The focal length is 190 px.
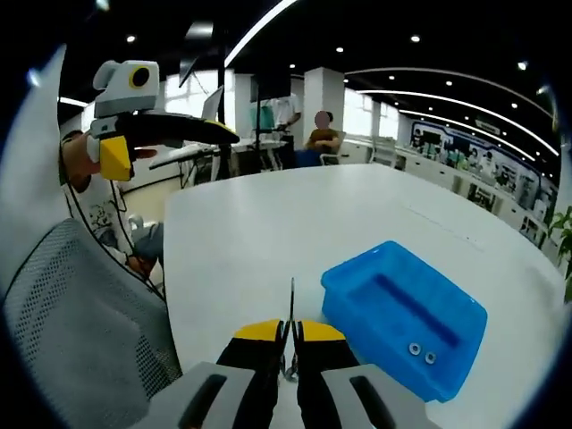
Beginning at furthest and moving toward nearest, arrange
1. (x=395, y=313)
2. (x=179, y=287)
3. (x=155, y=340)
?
(x=179, y=287)
(x=395, y=313)
(x=155, y=340)

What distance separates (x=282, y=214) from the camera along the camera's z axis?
392 mm

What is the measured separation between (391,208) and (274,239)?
0.330 meters

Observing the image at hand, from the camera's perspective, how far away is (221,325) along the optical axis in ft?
0.561

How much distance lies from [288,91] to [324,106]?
2.559 meters

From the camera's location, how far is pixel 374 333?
0.386 ft

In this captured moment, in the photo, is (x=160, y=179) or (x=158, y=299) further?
(x=160, y=179)

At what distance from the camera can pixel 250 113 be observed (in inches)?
70.70

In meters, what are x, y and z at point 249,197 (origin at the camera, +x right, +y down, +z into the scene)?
(-0.099, -0.080, 0.474)

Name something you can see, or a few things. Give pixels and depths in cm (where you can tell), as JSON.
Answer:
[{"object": "container", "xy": [402, 315], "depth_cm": 17.4}, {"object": "tweezers", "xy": [292, 311]}]

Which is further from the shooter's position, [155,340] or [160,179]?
[160,179]

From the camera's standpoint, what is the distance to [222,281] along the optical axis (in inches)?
8.97

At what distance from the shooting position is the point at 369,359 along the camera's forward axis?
0.424 feet

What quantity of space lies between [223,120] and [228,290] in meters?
0.775

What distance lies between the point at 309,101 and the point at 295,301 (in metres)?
4.710

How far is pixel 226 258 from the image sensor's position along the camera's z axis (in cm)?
26.7

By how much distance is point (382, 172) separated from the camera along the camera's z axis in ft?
2.726

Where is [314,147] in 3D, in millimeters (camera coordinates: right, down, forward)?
(306, -970, 2098)
